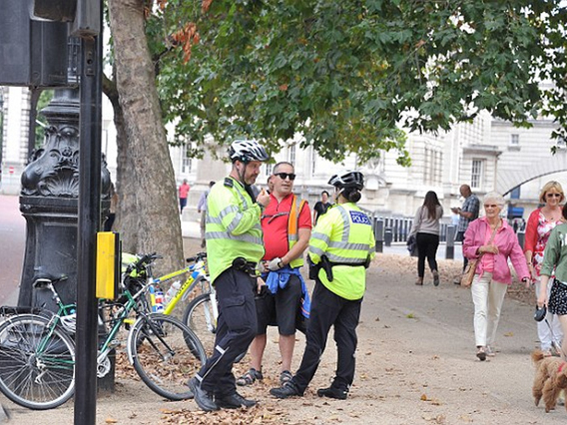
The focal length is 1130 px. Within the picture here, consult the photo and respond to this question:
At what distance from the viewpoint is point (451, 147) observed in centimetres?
7443

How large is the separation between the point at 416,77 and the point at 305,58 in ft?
6.06

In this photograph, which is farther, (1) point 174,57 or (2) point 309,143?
(1) point 174,57

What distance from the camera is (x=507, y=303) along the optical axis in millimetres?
18059

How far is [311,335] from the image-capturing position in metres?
8.73

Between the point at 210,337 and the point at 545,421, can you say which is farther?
the point at 210,337

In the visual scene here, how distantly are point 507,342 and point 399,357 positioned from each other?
6.64ft

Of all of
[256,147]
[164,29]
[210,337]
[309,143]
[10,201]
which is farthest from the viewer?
[10,201]

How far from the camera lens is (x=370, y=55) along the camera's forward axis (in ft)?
55.8

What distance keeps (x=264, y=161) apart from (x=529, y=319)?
337 inches

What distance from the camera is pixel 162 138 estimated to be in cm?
1258

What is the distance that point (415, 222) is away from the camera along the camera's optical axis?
813 inches

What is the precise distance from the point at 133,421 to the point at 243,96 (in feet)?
38.4

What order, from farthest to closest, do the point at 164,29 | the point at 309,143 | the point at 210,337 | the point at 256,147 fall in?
the point at 164,29
the point at 309,143
the point at 210,337
the point at 256,147

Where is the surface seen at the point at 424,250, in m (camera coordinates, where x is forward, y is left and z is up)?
(20.34, -2.54, -0.69)

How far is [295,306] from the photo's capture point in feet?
30.2

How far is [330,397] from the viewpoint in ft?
28.6

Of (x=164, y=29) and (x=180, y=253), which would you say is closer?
(x=180, y=253)

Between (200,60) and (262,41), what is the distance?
280 centimetres

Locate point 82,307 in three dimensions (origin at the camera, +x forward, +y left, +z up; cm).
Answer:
(545, 97, -46)

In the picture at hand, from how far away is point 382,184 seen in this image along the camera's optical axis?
63.0m

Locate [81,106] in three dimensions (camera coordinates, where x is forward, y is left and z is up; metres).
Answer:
(5.45, 0.98, 0.51)

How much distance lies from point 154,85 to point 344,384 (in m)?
5.18
